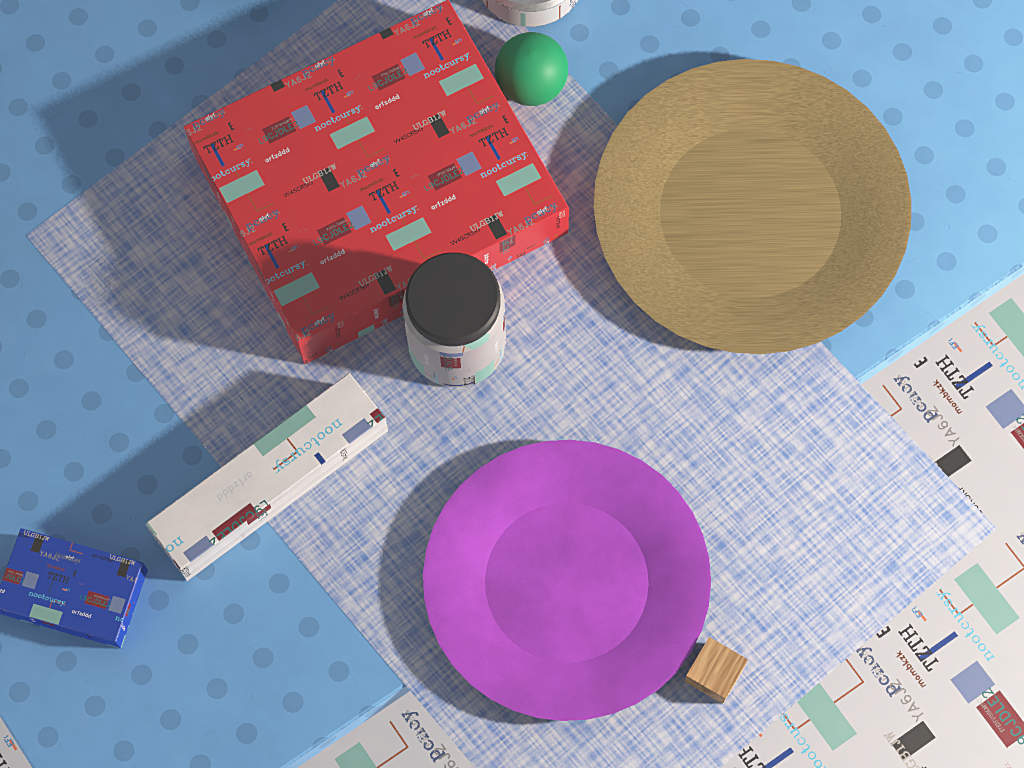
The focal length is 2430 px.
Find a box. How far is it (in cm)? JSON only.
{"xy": [375, 176], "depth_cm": 181.7}
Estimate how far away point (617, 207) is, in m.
1.848
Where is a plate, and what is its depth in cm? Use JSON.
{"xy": [752, 206], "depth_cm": 186.0}
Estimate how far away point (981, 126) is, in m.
1.884
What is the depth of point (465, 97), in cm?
183.7
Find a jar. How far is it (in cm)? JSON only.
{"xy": [455, 319], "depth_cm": 172.6}
